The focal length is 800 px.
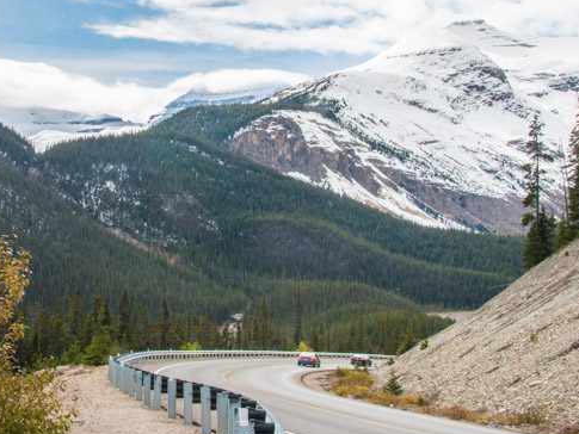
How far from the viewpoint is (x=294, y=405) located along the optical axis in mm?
23365

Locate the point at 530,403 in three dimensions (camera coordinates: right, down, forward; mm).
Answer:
(5727, 4472, 20861)

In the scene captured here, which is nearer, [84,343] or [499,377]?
[499,377]

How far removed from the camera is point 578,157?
71068 mm

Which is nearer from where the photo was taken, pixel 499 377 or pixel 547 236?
pixel 499 377

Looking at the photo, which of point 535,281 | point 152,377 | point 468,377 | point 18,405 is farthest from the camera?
point 535,281

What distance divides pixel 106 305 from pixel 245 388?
44043 millimetres

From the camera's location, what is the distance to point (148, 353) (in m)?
46.9

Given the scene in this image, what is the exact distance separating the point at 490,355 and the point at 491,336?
12.2 feet

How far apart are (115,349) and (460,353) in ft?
102

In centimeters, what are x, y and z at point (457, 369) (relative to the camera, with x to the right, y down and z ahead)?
(553, 506, 2854)

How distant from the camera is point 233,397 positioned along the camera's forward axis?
532 inches

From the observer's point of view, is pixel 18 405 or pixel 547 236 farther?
pixel 547 236

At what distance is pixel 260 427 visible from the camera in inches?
386

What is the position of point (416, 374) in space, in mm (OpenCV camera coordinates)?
(4547, 5803, 31201)

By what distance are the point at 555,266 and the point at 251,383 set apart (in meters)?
17.7

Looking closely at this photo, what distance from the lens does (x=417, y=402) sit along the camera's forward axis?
2580 cm

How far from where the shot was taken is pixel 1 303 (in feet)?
50.6

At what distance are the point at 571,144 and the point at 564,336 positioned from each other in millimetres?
51937

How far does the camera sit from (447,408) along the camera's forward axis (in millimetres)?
23654

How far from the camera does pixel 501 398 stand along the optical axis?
22.5m

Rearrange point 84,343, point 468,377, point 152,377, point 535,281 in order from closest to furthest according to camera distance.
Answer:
point 152,377 → point 468,377 → point 535,281 → point 84,343

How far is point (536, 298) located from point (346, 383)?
8.74m
